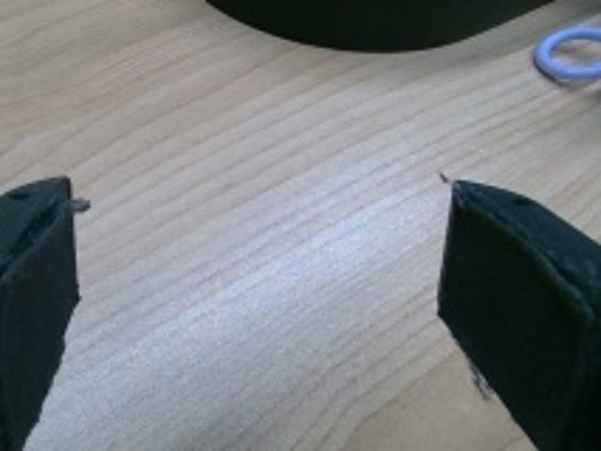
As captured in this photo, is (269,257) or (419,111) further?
(419,111)

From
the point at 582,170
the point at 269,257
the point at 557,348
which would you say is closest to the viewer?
the point at 557,348

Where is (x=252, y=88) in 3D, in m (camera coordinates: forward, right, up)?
(0.203, -0.016, 0.046)

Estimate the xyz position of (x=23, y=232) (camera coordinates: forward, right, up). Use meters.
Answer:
(0.076, -0.036, -0.001)

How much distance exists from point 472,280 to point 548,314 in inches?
0.66

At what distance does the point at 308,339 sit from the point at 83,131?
93 mm

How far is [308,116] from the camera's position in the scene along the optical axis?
0.654ft

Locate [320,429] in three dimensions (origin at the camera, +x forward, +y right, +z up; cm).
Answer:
(14.0, 0.4, -4.5)

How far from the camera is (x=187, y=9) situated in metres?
0.23

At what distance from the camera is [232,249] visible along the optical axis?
0.16 meters

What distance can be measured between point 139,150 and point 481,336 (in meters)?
0.12

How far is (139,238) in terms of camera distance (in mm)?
161

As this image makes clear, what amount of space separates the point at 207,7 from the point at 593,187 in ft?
0.47

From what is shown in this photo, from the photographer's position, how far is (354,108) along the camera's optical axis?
20.5 centimetres

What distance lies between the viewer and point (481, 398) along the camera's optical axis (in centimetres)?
15.1

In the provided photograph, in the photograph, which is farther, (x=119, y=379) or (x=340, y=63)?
(x=340, y=63)

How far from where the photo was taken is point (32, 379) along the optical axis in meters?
0.08

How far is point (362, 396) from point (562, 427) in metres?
0.07

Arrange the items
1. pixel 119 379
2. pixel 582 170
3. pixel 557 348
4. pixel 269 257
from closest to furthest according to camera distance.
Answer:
pixel 557 348, pixel 119 379, pixel 269 257, pixel 582 170

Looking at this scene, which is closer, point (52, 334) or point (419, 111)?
point (52, 334)

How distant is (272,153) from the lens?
0.19 m

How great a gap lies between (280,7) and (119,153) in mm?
81

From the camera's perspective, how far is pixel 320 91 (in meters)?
0.21
